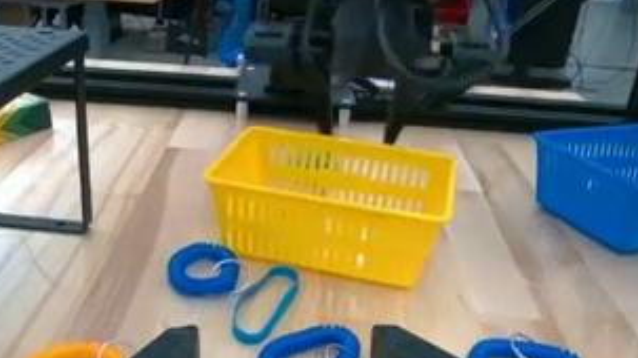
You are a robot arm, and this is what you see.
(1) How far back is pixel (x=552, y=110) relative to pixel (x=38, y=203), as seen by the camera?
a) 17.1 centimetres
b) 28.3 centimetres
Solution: b
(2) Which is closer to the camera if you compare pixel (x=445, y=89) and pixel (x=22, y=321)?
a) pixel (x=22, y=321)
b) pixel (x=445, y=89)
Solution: a
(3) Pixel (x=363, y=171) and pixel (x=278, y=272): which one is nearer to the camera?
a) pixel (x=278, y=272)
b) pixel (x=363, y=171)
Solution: a
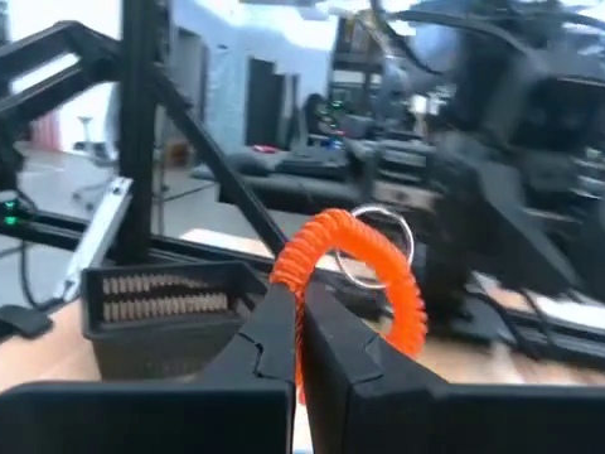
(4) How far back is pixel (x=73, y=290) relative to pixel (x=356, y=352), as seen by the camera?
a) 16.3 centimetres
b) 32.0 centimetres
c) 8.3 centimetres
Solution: b
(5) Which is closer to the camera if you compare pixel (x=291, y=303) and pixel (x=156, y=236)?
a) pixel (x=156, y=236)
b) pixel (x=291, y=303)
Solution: b
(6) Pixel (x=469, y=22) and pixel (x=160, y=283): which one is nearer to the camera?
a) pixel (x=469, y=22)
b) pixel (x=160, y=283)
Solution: a
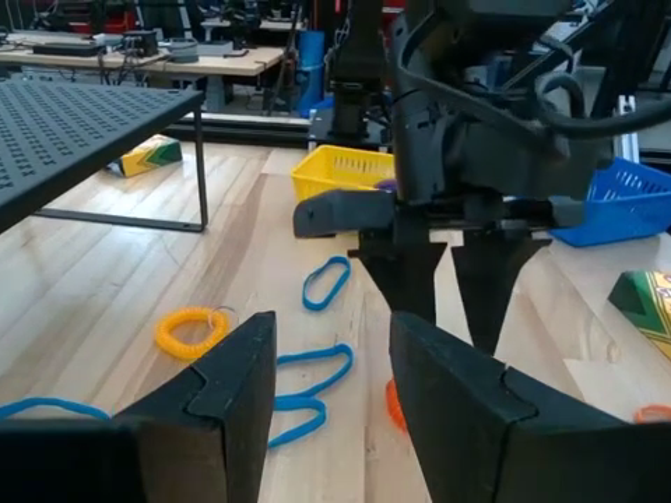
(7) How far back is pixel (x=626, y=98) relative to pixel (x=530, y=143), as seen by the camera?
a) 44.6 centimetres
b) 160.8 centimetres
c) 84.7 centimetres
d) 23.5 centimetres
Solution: a
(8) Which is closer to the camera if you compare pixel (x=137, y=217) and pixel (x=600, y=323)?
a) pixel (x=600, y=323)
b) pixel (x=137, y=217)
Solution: a
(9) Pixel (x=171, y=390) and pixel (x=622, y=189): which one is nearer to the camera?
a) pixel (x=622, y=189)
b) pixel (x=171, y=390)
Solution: b
